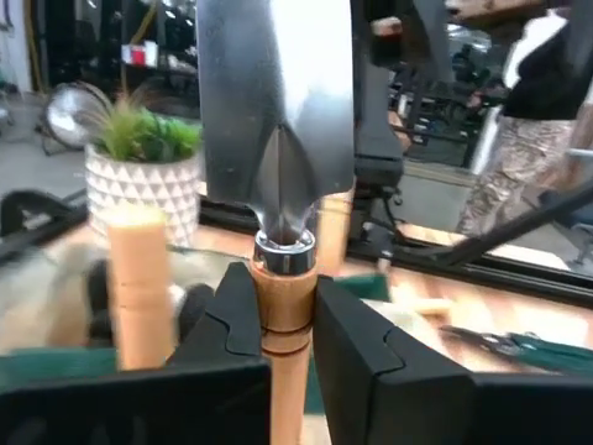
### What's the depth to pixel column 200, row 334?
0.07 m

### When you look at this picture and think about how far things are from the camera, which would you say is nearer, pixel column 374, row 41 or pixel column 168, row 42?
pixel column 374, row 41

### Depth to pixel column 148, row 57, please.
3.77 m

### What's the z-distance of pixel column 138, row 58 from the camera?
3.77 m

